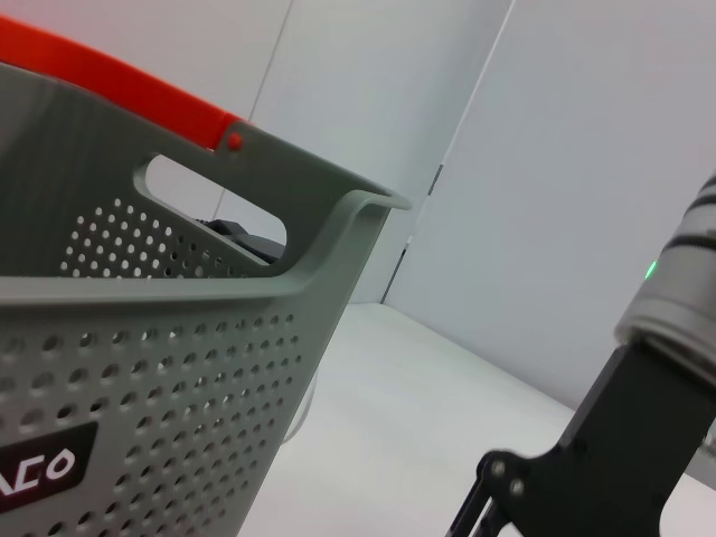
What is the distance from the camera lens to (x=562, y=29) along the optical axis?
840 millimetres

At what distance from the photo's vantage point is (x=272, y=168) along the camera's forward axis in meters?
0.350

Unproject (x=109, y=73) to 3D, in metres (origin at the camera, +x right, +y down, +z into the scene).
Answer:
(-0.136, -0.112, 0.388)

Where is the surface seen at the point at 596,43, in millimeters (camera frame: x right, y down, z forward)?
(294, -275, 824)

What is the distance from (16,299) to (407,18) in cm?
65.1

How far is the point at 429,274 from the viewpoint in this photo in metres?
0.917

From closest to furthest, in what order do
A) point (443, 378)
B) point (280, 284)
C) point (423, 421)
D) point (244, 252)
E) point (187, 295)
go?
point (187, 295)
point (280, 284)
point (244, 252)
point (423, 421)
point (443, 378)

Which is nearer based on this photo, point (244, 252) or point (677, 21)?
point (244, 252)

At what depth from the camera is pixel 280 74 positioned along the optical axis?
1.938 feet

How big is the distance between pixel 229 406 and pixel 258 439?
40mm

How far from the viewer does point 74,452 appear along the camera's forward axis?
7.31 inches

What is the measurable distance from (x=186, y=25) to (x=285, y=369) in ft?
1.039

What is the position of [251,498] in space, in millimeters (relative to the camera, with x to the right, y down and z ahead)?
(-44, 100, 302)

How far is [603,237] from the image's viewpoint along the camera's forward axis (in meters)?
0.823

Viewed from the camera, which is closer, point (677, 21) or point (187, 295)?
point (187, 295)

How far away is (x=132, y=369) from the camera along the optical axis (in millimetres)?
191

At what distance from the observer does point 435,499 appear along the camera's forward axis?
0.463 meters

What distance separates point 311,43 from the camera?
608mm

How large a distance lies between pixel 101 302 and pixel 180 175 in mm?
392

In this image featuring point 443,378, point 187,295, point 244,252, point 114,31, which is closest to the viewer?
point 187,295

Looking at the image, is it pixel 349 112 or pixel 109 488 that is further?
pixel 349 112

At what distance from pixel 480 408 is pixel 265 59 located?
38.7cm

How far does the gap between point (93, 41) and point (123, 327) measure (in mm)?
309
